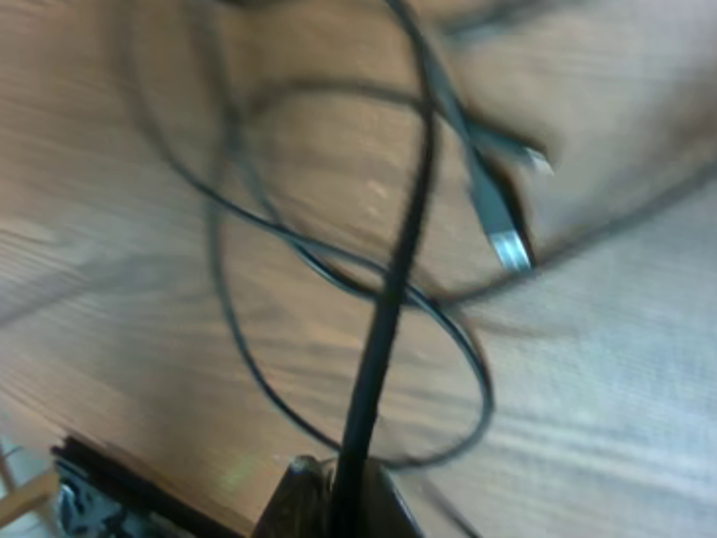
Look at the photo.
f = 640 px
the spot at pixel 600,189 distance from lens = 222 mm
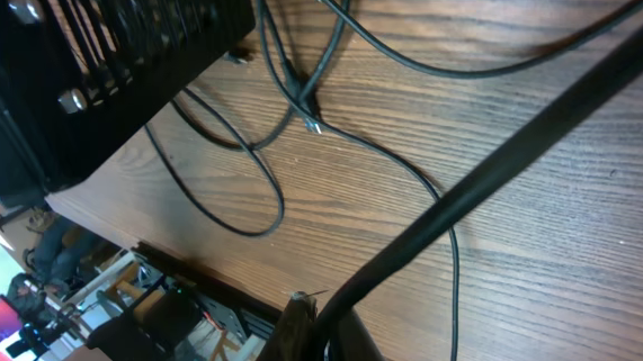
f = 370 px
the spot at pixel 153,279 distance from lens = 554 mm
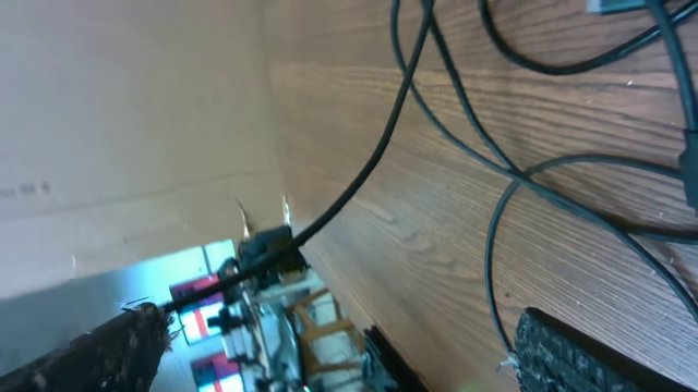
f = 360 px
the spot at pixel 423,215 distance from lens = 341 mm
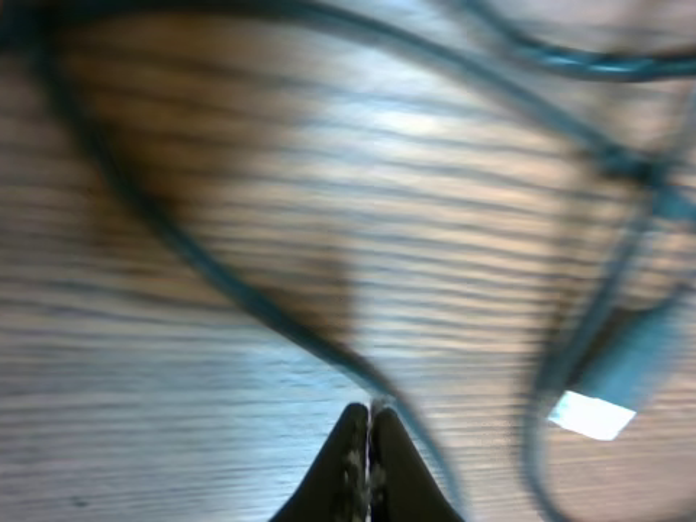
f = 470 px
the spot at pixel 492,434 distance from lens = 129 mm
